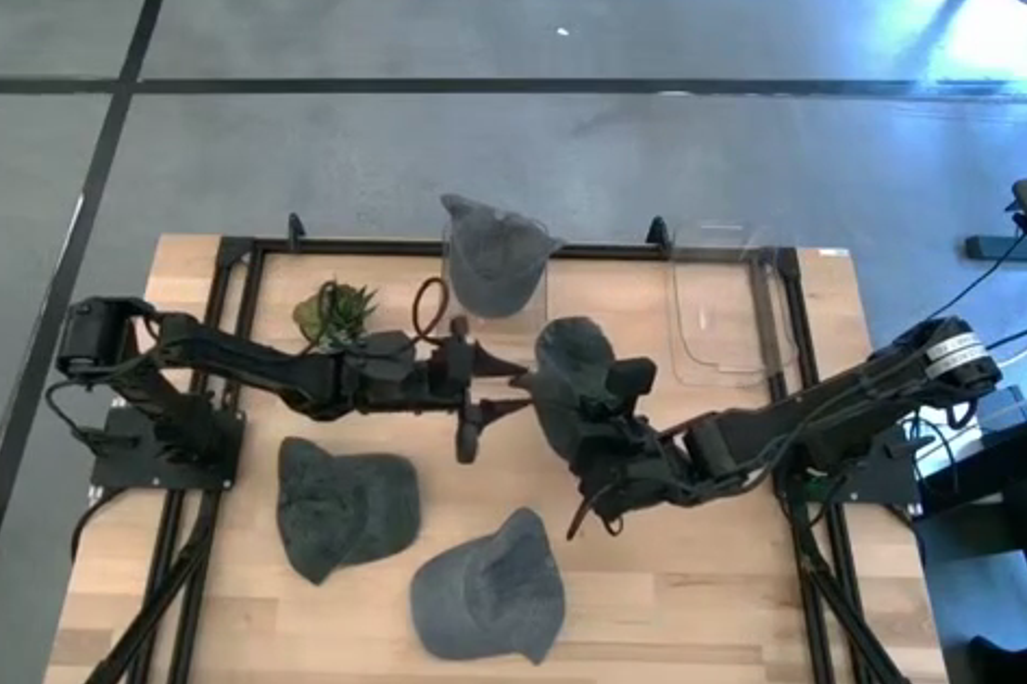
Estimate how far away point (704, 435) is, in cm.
71.0
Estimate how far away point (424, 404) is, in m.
0.836
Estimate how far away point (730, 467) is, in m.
0.693
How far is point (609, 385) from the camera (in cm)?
81.1
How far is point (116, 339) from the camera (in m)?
0.700
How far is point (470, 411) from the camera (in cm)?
82.9
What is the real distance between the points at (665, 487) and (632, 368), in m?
0.146
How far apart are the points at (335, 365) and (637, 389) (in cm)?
35.8
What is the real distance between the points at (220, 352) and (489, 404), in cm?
30.9
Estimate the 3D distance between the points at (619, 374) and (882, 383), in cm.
26.4
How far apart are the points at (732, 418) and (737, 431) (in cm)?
1.4
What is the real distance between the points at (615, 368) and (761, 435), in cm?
17.9
